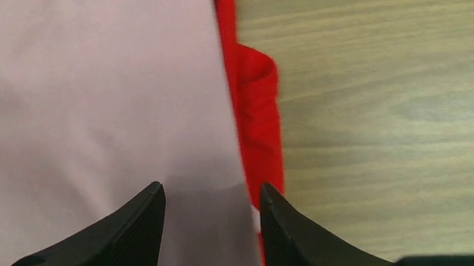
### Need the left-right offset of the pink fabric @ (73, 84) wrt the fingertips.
63 mm to the left

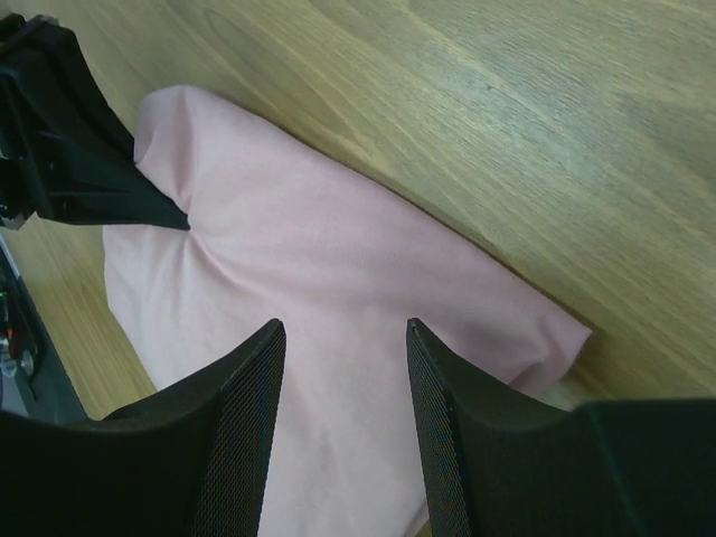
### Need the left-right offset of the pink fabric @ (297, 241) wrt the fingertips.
27 mm to the left

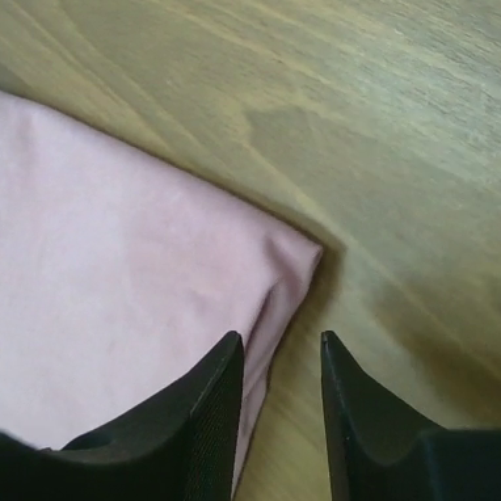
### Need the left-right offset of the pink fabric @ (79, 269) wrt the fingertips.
94 mm to the left

